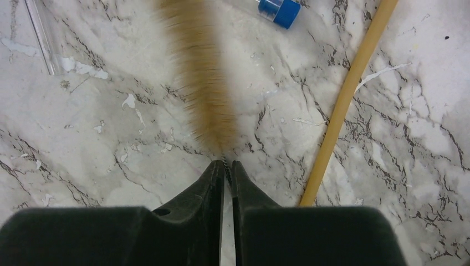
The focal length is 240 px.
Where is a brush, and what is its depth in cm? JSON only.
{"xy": [188, 16], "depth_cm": 12.8}
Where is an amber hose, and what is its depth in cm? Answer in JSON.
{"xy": [384, 12], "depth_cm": 12.6}
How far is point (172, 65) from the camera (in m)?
0.136
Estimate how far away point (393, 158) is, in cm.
15.1
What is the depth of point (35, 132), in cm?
14.8
